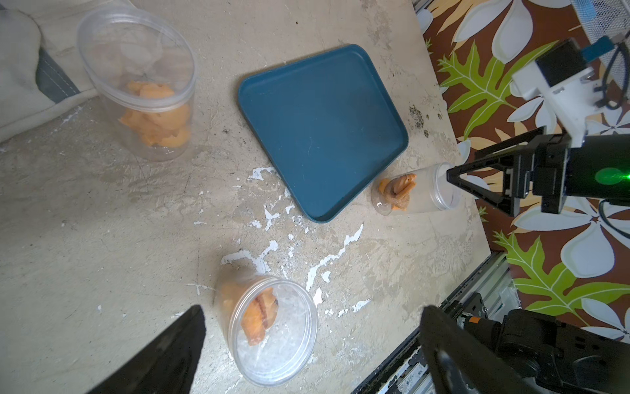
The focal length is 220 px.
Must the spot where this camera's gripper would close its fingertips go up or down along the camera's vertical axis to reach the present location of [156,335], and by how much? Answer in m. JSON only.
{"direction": "down", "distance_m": 0.078}

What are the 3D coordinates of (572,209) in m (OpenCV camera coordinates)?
(0.592, 0.033, 0.503)

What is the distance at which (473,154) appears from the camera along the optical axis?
2.110ft

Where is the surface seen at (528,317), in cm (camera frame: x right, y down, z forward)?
(35.3, 18.8, 36.1)

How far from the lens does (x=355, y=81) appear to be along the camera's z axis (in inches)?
16.84

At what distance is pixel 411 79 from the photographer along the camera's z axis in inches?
21.41

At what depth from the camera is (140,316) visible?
0.21m

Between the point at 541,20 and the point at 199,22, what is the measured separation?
2.293 feet

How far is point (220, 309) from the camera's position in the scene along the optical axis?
243 mm

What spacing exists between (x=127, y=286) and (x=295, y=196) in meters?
0.20

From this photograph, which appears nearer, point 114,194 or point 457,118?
point 114,194

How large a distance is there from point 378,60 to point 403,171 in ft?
0.78

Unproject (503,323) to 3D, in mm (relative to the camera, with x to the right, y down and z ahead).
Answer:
(327, 206, 378)

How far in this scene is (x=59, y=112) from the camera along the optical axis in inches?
8.00

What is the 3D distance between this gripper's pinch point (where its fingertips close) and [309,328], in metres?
0.09

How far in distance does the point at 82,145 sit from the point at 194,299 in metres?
0.18

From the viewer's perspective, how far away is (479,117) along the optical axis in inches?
24.12

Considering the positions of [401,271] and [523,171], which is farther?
[401,271]

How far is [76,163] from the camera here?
0.21m

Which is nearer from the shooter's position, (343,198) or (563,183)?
(563,183)

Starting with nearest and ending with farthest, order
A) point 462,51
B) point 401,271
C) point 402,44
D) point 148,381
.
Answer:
point 148,381
point 401,271
point 402,44
point 462,51

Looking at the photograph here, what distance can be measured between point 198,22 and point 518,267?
0.88m

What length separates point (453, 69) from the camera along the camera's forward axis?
2.107 feet

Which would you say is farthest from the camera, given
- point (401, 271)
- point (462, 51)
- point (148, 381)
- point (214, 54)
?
point (462, 51)

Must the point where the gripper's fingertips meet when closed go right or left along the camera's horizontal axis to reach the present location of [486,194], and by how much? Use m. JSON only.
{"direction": "right", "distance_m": 0.193}

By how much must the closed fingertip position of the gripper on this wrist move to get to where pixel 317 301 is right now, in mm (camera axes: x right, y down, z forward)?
(5, 88, 212)

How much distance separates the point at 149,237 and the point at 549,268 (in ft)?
2.75
